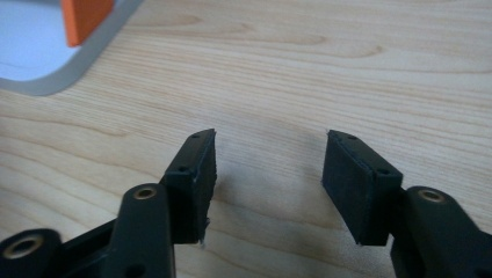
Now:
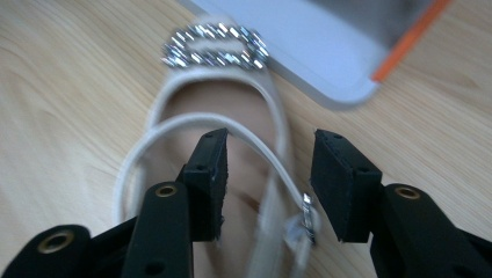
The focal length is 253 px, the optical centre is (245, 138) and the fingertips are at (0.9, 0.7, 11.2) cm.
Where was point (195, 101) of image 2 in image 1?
out of view
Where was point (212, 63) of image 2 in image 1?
out of view
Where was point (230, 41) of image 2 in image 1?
out of view
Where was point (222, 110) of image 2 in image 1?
out of view
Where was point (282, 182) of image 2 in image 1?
out of view
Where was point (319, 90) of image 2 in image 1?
[5, 77]
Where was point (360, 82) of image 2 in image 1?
[58, 53]
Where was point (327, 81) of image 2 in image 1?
[20, 65]
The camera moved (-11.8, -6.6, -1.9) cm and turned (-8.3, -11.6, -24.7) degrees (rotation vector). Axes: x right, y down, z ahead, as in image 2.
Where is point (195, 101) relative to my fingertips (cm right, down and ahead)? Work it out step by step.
Same point in image 1: out of view, so can't triangulate
Depth by eye ~ 16.5 cm
Right of the camera = (x - centre x) * depth / focal length = (195 - 245) * 16.5 / 253 = -3.3 cm
Down from the camera = (y - centre y) * depth / focal length = (101 - 138) * 16.5 / 253 = -2.4 cm
Offset = (right, down, depth) - fingertips = (-3.3, -2.4, 16.5) - (0.9, 0.7, 11.2) = (-4.2, -3.1, 5.3) cm
Between the fingers? no
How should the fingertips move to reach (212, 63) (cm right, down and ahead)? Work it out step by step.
Same point in image 1: out of view, so can't triangulate
Depth by eye ~ 13.4 cm
Right of the camera = (x - centre x) * depth / focal length = (212 - 245) * 13.4 / 253 = -1.7 cm
Down from the camera = (y - centre y) * depth / focal length = (63 - 138) * 13.4 / 253 = -4.0 cm
Offset = (right, down, depth) - fingertips = (-1.7, -4.0, 13.4) - (0.9, 0.7, 11.2) = (-2.6, -4.7, 2.2) cm
Between the fingers? no
